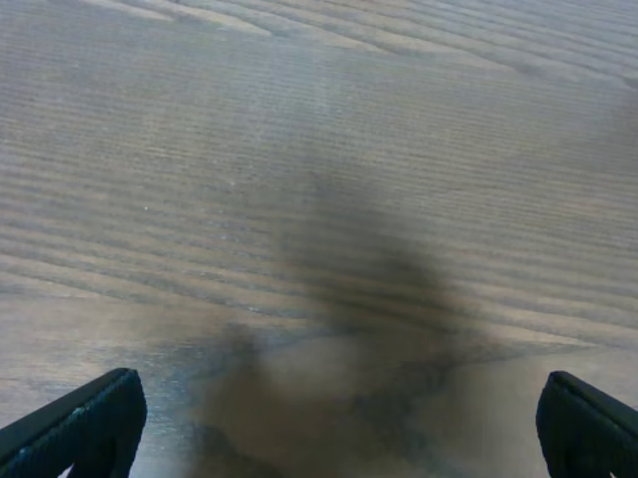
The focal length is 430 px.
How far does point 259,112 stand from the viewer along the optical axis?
0.790 ft

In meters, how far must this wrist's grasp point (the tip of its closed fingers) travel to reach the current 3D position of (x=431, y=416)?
0.096

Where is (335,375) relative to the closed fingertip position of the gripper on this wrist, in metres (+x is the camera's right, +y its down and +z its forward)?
(0.004, 0.022, 0.082)

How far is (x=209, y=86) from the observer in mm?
246

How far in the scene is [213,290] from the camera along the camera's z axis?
0.190 m

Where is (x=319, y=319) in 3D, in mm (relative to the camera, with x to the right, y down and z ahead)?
(0, 35, 188)

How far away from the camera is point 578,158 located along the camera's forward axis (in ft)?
0.808

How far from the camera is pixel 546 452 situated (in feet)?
0.293

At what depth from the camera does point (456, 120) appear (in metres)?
0.252

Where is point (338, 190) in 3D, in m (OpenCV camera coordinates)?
(0.010, -0.025, 0.220)

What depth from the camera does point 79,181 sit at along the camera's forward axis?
210 mm

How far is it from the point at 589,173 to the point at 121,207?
25.2 cm

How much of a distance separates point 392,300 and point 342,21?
196 mm

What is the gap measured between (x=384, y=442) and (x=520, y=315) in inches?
3.39

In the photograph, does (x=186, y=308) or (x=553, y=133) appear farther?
(x=553, y=133)

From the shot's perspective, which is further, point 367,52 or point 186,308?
point 367,52

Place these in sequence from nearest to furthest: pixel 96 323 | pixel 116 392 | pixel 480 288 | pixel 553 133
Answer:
pixel 116 392, pixel 96 323, pixel 480 288, pixel 553 133

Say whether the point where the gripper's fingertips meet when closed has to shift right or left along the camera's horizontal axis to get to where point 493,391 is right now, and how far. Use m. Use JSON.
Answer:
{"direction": "right", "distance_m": 0.071}

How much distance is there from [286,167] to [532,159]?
14.1cm

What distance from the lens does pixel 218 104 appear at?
9.49 inches

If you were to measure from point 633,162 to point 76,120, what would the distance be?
31.5 cm

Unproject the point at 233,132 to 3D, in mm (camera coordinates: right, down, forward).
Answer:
(-46, -57, 232)

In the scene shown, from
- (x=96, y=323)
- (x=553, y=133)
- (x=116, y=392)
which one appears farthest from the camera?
(x=553, y=133)

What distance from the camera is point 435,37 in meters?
0.286

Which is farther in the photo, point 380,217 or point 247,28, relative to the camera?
point 247,28

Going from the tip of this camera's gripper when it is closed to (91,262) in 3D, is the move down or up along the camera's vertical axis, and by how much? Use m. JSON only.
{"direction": "up", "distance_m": 0.024}

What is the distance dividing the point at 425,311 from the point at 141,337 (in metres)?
0.122
